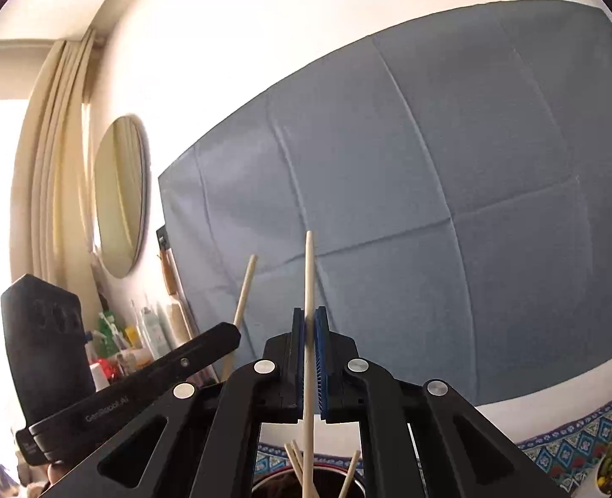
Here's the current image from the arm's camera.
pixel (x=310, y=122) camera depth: 36.6cm
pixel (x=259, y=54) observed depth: 39.0cm
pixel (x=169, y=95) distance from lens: 53.1cm
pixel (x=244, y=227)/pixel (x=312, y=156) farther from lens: pixel (x=244, y=227)
